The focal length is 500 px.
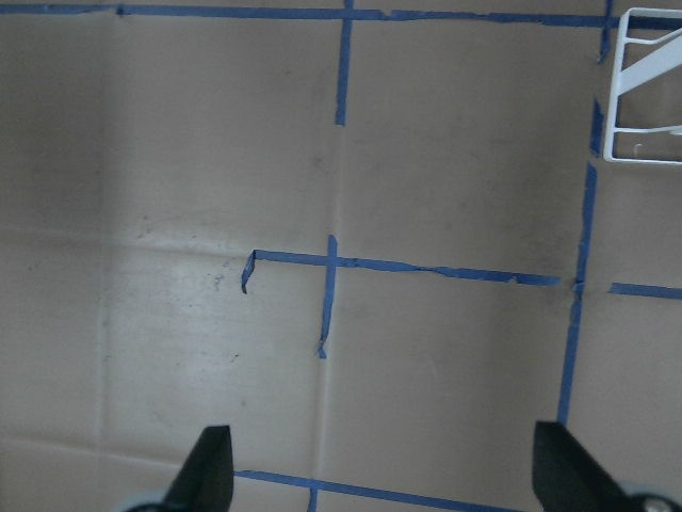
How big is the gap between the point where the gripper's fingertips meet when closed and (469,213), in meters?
0.353

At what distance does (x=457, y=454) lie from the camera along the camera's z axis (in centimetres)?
50.8

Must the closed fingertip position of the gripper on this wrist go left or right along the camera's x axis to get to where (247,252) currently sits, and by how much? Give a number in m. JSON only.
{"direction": "left", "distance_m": 0.111}

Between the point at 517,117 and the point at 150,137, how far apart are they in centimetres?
36.7

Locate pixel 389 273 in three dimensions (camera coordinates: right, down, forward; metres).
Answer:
(0.046, 0.018, 0.498)

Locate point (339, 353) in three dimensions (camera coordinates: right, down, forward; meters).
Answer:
(-0.004, 0.101, 0.514)

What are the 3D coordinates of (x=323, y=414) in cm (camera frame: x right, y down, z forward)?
(-2.1, 16.7, 52.3)

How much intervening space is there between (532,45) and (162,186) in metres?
0.389

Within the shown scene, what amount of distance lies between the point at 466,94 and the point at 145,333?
41.4cm

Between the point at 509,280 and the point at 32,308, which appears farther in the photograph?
the point at 32,308

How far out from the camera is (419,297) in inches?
19.53

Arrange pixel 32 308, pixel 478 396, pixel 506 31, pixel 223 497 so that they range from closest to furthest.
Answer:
pixel 223 497 < pixel 506 31 < pixel 478 396 < pixel 32 308

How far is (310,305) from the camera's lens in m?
0.512

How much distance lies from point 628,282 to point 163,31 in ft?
1.702

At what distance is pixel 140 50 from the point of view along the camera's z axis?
1.666ft

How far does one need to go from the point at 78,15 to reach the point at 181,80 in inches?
5.20

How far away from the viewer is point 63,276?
0.546 meters

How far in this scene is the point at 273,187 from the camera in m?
0.504

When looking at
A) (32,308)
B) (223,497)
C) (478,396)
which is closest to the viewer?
(223,497)

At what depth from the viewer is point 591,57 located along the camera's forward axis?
45.1 centimetres

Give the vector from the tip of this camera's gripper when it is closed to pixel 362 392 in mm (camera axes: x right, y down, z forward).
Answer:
(9, 83, 354)

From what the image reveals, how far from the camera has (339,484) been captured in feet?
1.735

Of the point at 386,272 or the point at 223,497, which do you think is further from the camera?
the point at 386,272

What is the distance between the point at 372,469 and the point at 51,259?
417 millimetres

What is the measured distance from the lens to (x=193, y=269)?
0.525 m

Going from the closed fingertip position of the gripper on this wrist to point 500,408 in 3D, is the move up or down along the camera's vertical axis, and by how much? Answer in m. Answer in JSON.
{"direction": "down", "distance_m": 0.095}
